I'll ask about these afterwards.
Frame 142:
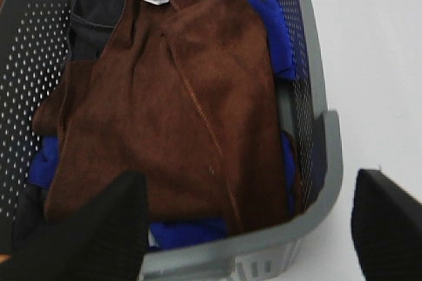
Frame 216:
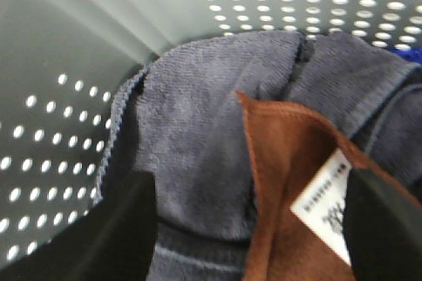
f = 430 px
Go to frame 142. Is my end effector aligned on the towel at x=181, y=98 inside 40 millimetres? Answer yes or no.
No
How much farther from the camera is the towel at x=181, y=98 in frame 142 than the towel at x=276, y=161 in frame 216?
224 millimetres
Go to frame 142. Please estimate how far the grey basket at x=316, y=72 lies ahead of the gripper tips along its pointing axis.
199 millimetres
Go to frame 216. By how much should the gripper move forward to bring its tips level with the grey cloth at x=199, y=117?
66 millimetres
